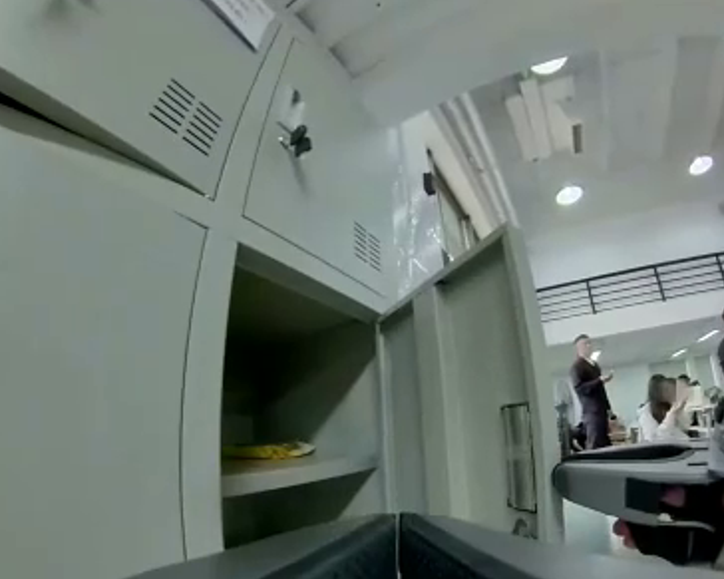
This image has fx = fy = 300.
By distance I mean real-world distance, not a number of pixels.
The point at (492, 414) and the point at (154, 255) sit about 29.7 cm from each other.
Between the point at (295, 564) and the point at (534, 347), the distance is 21.1 cm.
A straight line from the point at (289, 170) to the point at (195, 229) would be 16.3 cm long.
